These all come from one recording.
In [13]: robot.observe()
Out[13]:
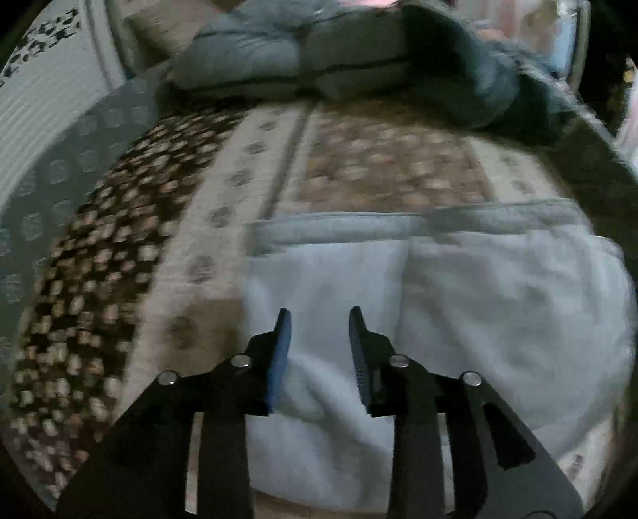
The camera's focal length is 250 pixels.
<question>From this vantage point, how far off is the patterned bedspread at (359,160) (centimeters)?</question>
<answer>The depth of the patterned bedspread at (359,160) is 46.1 cm.</answer>
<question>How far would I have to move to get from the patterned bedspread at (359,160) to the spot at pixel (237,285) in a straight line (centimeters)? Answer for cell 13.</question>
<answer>The distance of the patterned bedspread at (359,160) from the spot at pixel (237,285) is about 32.8 cm.</answer>
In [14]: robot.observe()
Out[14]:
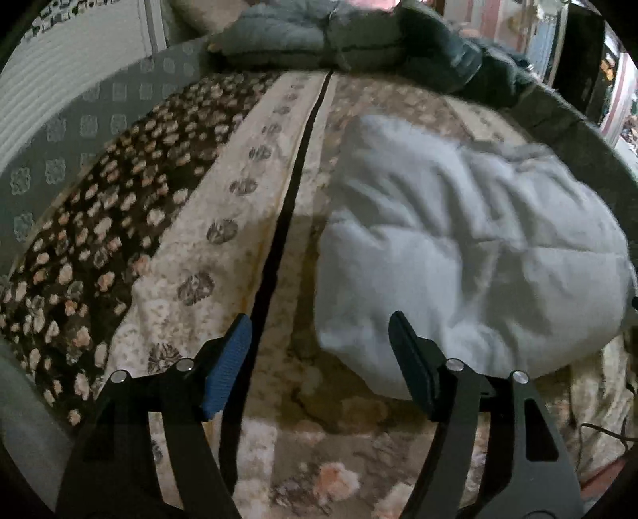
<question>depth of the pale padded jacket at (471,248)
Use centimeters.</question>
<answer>Relative to the camera, the pale padded jacket at (471,248) sits at a depth of 14.9 cm.</answer>
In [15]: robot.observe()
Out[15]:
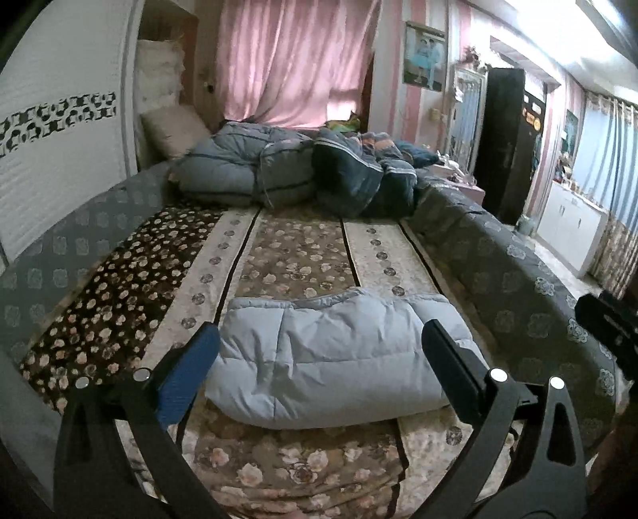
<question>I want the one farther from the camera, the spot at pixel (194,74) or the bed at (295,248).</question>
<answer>Between the bed at (295,248) and the spot at pixel (194,74), the one that lies farther from the camera is the spot at pixel (194,74).</answer>
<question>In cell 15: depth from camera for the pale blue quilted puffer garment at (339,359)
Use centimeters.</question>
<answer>The depth of the pale blue quilted puffer garment at (339,359) is 41.0 cm.</answer>
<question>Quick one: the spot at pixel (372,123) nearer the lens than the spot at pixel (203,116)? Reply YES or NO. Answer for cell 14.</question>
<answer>YES</answer>
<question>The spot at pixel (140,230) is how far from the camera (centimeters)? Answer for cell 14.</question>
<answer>Seen from the camera, the spot at pixel (140,230) lies at a depth of 31.3 cm.</answer>
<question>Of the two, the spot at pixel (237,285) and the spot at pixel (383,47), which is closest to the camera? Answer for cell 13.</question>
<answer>Looking at the spot at pixel (237,285) and the spot at pixel (383,47), what sits nearer the lens is the spot at pixel (237,285).</answer>
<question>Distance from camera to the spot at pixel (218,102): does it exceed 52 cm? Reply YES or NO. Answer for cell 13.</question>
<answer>YES</answer>
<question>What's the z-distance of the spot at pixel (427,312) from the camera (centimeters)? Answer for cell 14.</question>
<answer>The spot at pixel (427,312) appears at a camera distance of 14.2 cm.</answer>
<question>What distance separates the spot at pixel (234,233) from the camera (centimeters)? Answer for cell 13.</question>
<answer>Seen from the camera, the spot at pixel (234,233) lies at a depth of 38.2 cm.</answer>
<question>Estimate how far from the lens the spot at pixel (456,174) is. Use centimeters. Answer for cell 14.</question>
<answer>The range from the camera to the spot at pixel (456,174) is 16.6 cm.</answer>
